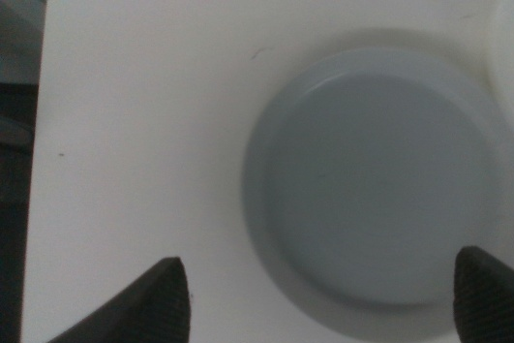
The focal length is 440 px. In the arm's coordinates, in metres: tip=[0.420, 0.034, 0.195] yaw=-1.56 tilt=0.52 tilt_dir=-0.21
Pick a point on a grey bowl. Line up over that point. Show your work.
Grey bowl: pixel (387, 189)
Where the gripper would land: (287, 260)
Offset right in the picture ≈ 0.067 m
Offset up in the picture ≈ 0.044 m
Picture right, in the arm's axes = (cos(yaw), sin(yaw)) = (cos(-1.56), sin(-1.56)) = (0.011, -1.000)
Picture up, in the arm's axes = (-sin(yaw), cos(yaw)) = (1.000, 0.011)
Move = offset right * picture right + offset up * picture up = 0.067 * (0.011, -1.000) + 0.044 * (1.000, 0.011) = (0.045, -0.067) m
Goal = tip + move = (0.420, 0.034) + (0.045, -0.067) = (0.465, -0.033) m
Distance to move = sqrt(0.045^2 + (-0.067)^2) = 0.081 m
Lined up to begin with (within 0.02 m)? 0.081 >= 0.02, so no
